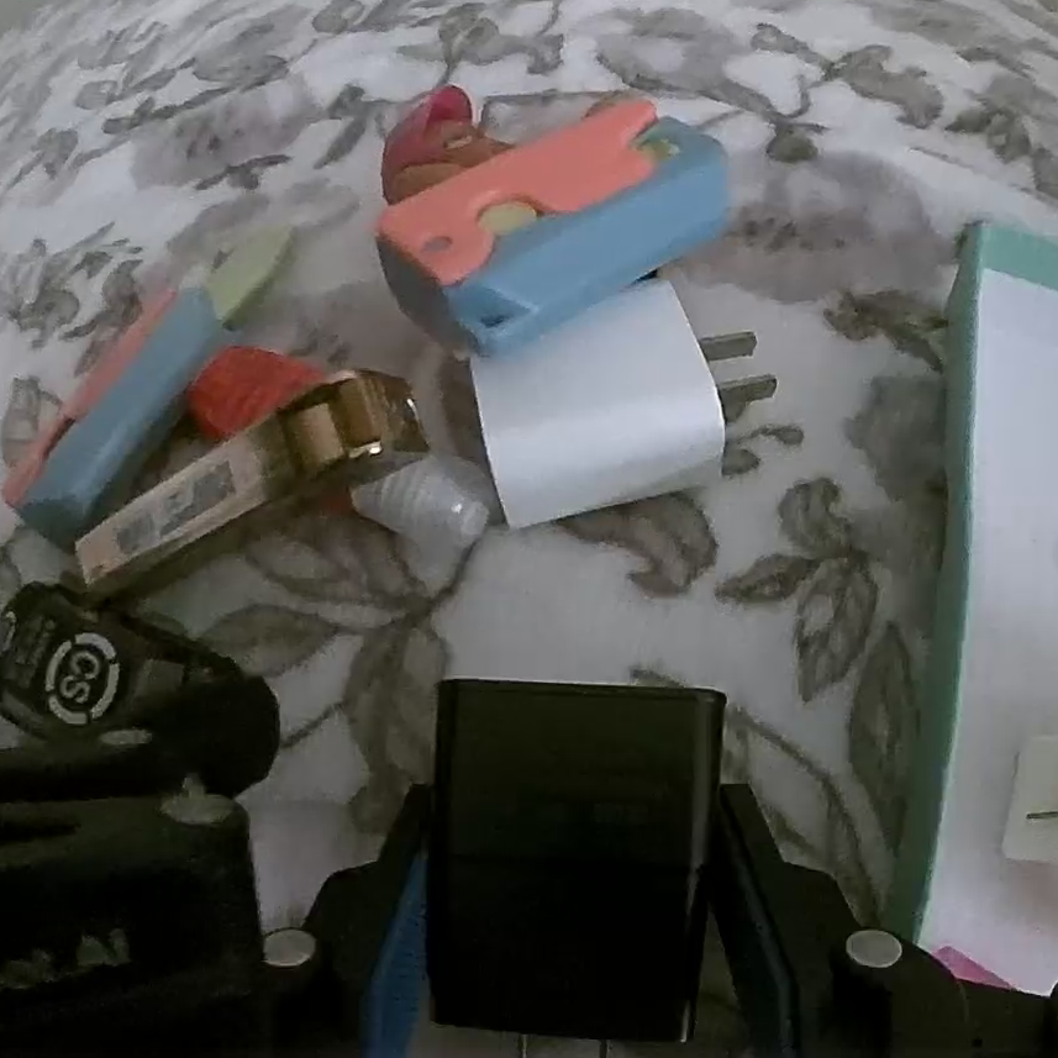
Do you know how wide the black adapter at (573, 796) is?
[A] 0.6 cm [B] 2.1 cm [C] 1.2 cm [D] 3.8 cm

[D]

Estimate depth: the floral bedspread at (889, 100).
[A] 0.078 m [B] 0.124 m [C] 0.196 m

[C]

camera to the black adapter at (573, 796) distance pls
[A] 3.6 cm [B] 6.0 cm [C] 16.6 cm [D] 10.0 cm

[D]

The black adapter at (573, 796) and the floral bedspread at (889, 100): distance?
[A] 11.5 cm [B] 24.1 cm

[B]

